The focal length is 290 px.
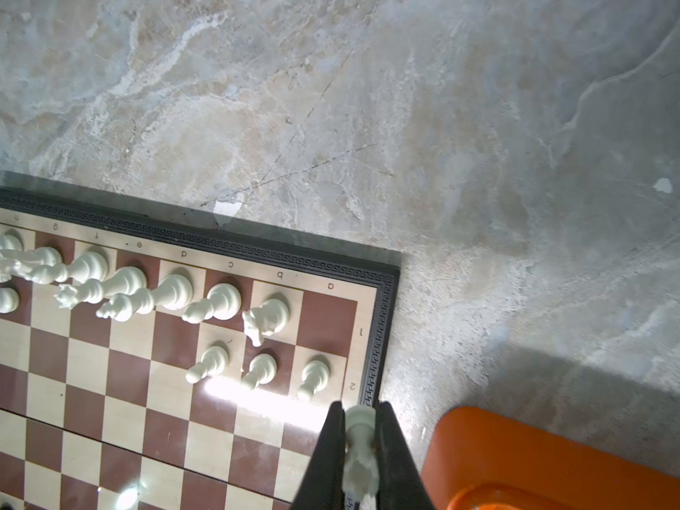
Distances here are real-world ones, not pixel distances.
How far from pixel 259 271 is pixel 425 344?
107mm

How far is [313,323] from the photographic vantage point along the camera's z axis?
0.557 ft

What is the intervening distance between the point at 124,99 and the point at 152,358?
0.523ft

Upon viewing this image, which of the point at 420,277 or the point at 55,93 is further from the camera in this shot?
the point at 55,93

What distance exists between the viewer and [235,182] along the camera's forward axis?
0.188 meters

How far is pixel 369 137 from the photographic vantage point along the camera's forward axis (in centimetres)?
16.8

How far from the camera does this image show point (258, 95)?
180 millimetres

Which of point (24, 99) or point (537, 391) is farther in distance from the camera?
point (24, 99)

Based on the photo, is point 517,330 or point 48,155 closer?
point 517,330

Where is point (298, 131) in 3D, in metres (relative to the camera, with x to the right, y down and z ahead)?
(-0.025, -0.070, 0.176)

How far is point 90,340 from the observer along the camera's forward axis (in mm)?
203

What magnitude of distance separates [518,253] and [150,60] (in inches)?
9.93

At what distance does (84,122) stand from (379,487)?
10.47 inches

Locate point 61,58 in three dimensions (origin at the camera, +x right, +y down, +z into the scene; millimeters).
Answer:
(-187, -124, 207)

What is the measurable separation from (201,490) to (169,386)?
0.218ft

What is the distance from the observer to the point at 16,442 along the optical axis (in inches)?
8.81

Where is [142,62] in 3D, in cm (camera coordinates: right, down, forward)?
(-12.7, -11.6, 19.4)

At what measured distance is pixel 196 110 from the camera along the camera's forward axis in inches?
7.46

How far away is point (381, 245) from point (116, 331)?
0.179 m

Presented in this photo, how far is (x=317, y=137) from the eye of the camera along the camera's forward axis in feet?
0.572

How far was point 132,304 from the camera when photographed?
14.8 centimetres
